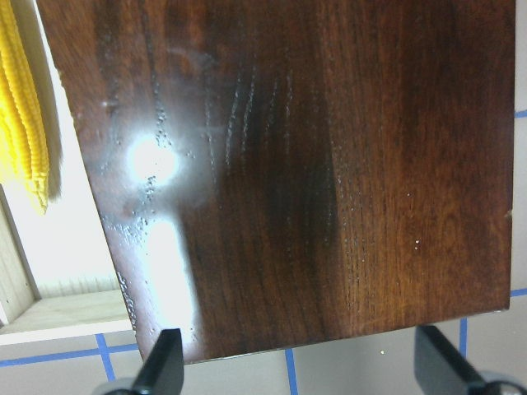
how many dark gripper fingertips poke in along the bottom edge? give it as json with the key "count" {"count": 2}
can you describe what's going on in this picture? a dark brown, glossy wooden panel fills most of the view, with light shining off its left side. to the left there's a pale wooden tray or box holding something yellow and bumpy like corn, and underneath is a light tiled surface with blue lines. the black tips of a gripper show at the bottom.
The corn @ column 24, row 123: nearer than 10 cm to the end effector's fingertips? no
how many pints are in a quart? two pints
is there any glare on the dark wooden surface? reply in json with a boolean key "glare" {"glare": true}
